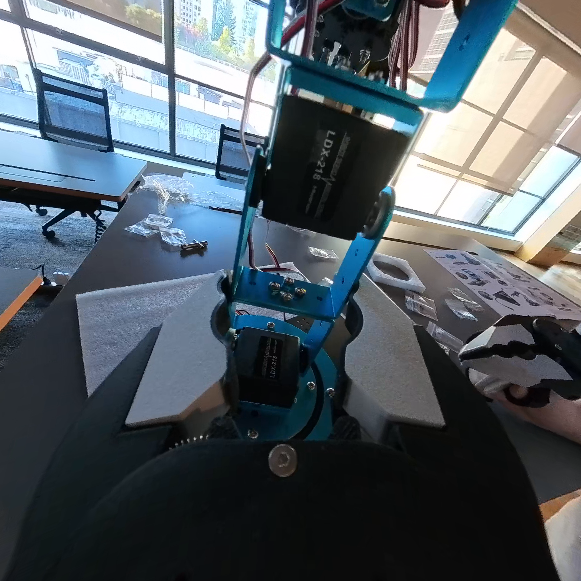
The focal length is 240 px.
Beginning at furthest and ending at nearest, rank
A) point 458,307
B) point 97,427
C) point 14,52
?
point 14,52 > point 458,307 > point 97,427

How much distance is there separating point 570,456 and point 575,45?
5.385 m

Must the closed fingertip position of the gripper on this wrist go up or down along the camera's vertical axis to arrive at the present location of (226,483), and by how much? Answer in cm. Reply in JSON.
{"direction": "down", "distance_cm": 5.2}

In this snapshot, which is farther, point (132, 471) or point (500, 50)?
point (500, 50)

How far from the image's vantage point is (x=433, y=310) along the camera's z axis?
472mm

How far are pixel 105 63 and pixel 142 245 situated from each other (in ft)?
11.432

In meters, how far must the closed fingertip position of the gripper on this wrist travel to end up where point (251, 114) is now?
3.661

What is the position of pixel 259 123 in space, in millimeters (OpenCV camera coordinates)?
(-402, -2141, 3132)

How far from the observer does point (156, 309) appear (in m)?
0.292

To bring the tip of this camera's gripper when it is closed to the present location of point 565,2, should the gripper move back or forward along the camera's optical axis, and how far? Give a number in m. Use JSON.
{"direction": "forward", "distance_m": 2.597}

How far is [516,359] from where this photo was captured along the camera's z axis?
22.4 centimetres

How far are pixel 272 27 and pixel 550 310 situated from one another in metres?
0.896

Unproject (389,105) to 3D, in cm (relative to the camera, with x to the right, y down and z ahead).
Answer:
(2.8, -5.3, 6.9)

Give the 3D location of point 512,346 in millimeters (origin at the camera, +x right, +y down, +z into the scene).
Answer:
(224, 56, 246)

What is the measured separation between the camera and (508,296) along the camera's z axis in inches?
24.21

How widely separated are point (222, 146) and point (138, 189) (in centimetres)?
203.9

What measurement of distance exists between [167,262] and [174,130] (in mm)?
3393

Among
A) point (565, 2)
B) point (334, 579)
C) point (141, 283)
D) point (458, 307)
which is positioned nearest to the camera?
point (334, 579)

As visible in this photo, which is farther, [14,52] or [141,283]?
[14,52]

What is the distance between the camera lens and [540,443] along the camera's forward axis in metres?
0.295

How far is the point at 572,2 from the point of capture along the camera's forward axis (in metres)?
2.762

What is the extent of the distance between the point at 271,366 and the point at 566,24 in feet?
17.534

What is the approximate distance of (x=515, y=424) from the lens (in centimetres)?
30.8

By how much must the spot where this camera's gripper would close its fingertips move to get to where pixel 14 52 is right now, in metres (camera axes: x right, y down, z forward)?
(-2.618, -2.237, 2.156)

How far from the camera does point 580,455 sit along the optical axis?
11.67 inches

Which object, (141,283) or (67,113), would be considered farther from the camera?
(67,113)

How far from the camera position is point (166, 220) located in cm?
45.7
